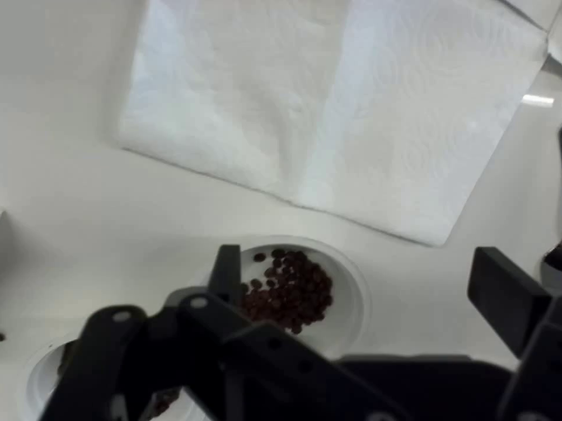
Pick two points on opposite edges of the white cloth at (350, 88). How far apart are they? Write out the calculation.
True size ≈ 28.5 cm
Endpoints: (141, 25), (502, 135)
Size in the image = √((502 − 141)² + (135 − 25)²) = 377 px
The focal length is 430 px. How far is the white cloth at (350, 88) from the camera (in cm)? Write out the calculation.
Depth = focal length × true size ÷ size in the image = 430 × 28.5 ÷ 377 = 32.5 cm
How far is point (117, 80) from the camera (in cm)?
30.5
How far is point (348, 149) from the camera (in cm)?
34.0
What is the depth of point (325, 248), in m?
0.368
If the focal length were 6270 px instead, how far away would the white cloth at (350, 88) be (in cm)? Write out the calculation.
Depth = focal length × true size ÷ size in the image = 6270 × 28.5 ÷ 377 = 474.0 cm
